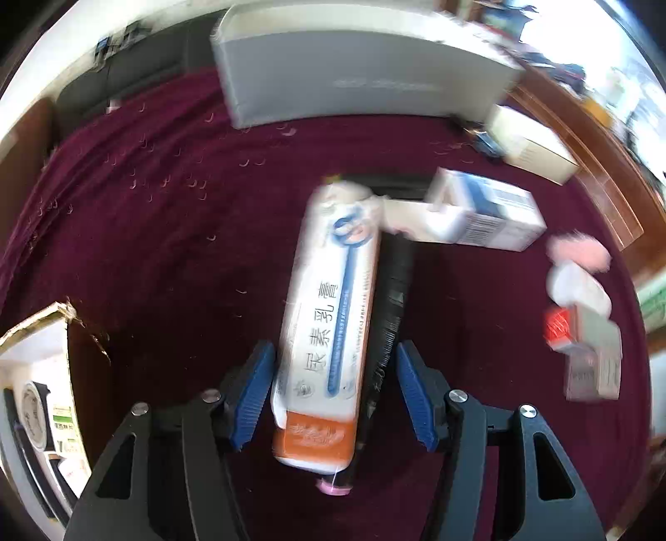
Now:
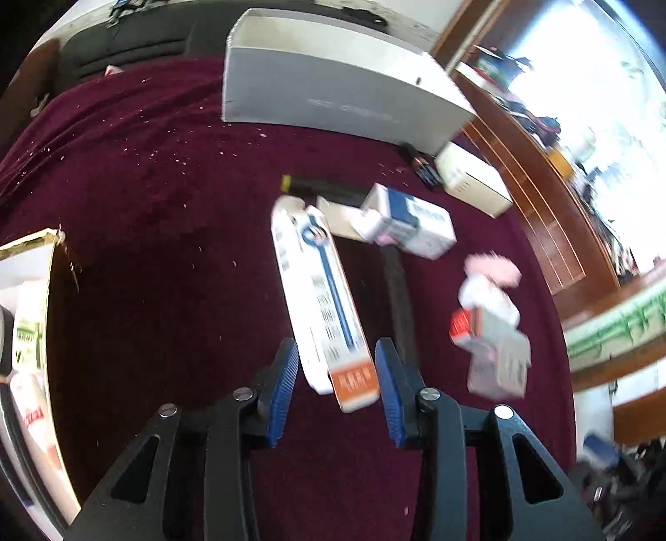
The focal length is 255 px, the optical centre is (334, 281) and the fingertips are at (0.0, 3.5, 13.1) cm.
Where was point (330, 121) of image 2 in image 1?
[365, 103]
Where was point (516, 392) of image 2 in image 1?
[612, 395]
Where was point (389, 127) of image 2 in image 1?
[430, 99]
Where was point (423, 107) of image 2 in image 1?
[460, 67]
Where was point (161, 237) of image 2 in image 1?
[192, 283]
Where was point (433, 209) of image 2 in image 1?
[513, 192]
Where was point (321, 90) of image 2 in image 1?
[341, 68]
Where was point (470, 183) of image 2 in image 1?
[533, 150]
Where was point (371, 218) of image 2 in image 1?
[447, 214]
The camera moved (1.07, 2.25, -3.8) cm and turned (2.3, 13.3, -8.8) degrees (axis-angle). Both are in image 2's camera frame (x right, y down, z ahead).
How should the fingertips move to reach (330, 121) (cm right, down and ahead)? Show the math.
Same point in image 1: (365, 103)
Lens distortion: too large to triangulate
Depth by eye ≈ 23.7 cm
Right of the camera ≈ -0.4 cm
Down from the camera ≈ -17.3 cm
From the fingertips = (right, down, depth) - fingertips = (-0.4, -17.3, 23.7) - (0.0, 3.5, 13.1) = (-0.4, -20.8, 10.6) cm
Would the fingertips close on that exact spot? no
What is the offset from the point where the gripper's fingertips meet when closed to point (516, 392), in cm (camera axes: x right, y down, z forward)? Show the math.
Same point in image 1: (612, 395)
Lens distortion: too large to triangulate
Depth by eye ≈ 15.7 cm
Right of the camera ≈ 15.1 cm
Down from the camera ≈ 9.2 cm
From the fingertips = (right, down, depth) - fingertips = (15.1, 9.2, 15.7) - (0.0, 3.5, 13.1) = (15.1, 5.7, 2.6) cm
Would the fingertips close on that exact spot? no
